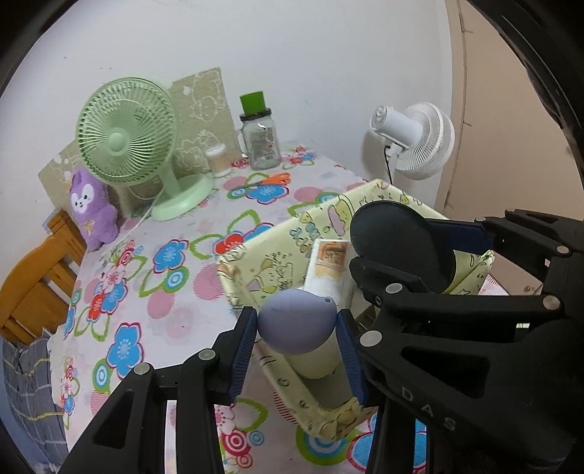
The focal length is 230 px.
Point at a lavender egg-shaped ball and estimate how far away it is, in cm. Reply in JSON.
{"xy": [296, 321], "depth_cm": 11.0}
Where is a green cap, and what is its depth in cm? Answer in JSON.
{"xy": [252, 103], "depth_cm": 39.1}
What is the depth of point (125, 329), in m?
0.253
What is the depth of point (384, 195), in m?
0.228
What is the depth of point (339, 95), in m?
0.576
